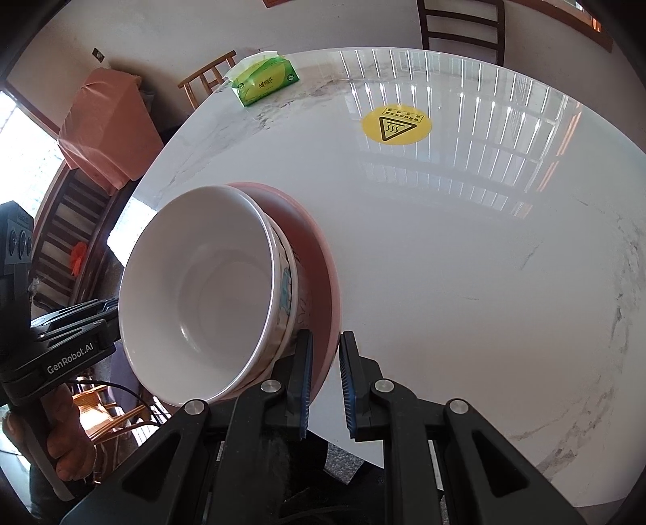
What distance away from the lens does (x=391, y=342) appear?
8.14 inches

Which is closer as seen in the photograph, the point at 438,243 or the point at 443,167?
the point at 438,243

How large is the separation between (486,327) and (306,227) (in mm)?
178

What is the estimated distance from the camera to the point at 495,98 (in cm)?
25.5

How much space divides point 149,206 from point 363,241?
466mm

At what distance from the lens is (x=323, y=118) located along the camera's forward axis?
333mm

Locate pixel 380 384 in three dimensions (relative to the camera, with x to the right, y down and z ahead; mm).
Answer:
(20, 37, 78)

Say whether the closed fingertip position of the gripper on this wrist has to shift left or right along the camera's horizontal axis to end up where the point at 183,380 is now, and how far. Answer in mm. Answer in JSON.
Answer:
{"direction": "left", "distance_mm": 82}

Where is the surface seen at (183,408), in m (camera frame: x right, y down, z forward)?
(-0.046, 0.044, 0.064)

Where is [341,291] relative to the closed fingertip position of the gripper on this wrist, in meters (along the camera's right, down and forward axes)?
(0.018, -0.021, 0.107)

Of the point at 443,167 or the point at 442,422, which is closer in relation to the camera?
the point at 442,422

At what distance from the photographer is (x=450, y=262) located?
212 millimetres

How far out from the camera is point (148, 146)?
154.2 centimetres

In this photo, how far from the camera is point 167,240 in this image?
136 mm

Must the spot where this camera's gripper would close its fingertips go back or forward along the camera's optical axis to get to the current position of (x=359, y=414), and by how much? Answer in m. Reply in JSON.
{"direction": "back", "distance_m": 0.060}

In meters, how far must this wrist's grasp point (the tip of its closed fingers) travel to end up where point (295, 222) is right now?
0.068

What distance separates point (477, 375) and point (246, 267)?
205 mm

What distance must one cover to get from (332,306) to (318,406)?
13.8cm

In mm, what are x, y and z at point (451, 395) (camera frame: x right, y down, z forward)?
(112, 103, 174)

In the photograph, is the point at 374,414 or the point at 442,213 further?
the point at 442,213

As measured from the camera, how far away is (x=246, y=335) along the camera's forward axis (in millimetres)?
147

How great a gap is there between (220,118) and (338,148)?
1.155ft

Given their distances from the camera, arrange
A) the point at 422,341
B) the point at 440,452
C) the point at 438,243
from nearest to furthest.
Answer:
the point at 440,452 < the point at 422,341 < the point at 438,243

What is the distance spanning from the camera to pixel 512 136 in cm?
22.7

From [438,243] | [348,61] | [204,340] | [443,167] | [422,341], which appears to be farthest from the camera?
[348,61]

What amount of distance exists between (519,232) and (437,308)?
126 mm

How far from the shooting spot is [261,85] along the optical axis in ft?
1.282
